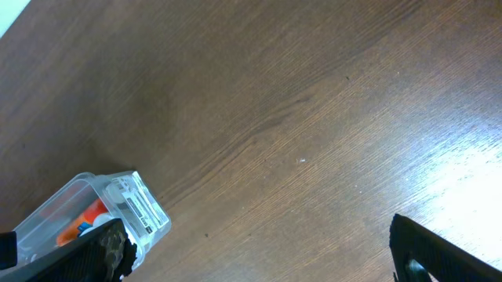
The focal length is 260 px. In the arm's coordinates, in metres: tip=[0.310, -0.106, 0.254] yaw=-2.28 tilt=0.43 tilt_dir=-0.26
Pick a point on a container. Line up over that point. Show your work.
Container: pixel (121, 189)
Where the gripper would land: (286, 157)
Error right in the image ~ -0.219 m
Error up in the image ~ -0.046 m
Image right, in the arm's axes = (cos(yaw), sin(yaw)) = (cos(-2.28), sin(-2.28)) = (-0.651, -0.759)
Image up, in the arm's axes = (-sin(yaw), cos(yaw)) = (0.759, -0.651)
Move = error right * image right + error up * image up = -0.219 * (-0.651, -0.759) + (-0.046) * (0.759, -0.651) = (0.108, 0.196) m
Goal = tip + move = (0.310, -0.106) + (0.108, 0.196) = (0.418, 0.090) m
Length of the move = sqrt(0.108**2 + 0.196**2) = 0.224 m
Lined up before moving (within 0.02 m)? 0.224 >= 0.02, so no
